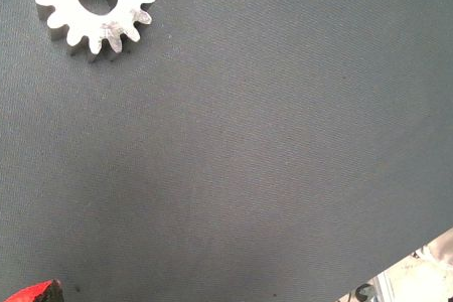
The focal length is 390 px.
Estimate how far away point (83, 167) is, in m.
0.173
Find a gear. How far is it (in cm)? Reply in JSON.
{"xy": [58, 4], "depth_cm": 13.5}
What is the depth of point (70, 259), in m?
0.179
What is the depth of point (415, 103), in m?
0.235
